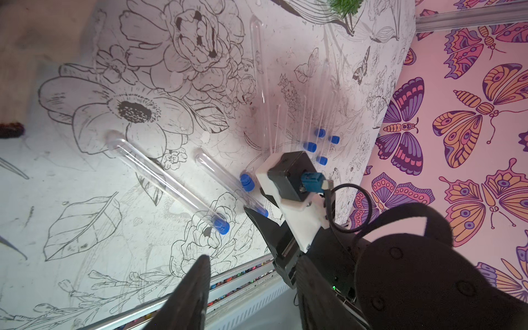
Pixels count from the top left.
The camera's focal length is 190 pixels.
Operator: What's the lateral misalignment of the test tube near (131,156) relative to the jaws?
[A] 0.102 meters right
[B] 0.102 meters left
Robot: [B] 0.102 meters left
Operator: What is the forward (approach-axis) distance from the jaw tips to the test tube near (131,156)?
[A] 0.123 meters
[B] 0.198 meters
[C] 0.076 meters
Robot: [C] 0.076 meters
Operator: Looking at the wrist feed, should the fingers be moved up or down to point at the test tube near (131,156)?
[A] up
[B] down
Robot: [A] up
